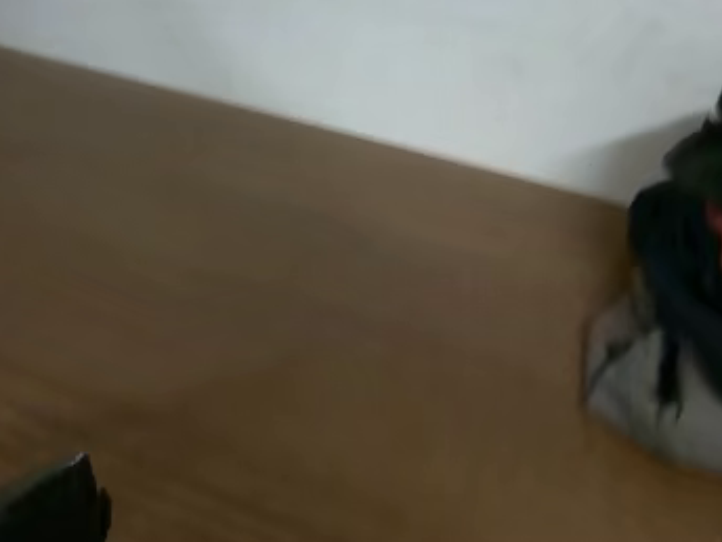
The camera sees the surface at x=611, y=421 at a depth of 35.2 centimeters.
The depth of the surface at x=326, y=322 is 40.7 centimeters.
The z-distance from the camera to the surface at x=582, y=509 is 31.0 centimeters.
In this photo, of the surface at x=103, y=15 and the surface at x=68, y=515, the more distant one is the surface at x=103, y=15.
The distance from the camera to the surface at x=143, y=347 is 37.6 centimeters.
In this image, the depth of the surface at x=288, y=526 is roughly 29.2 centimeters.
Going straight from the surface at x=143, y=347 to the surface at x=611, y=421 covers 25.1 centimeters.
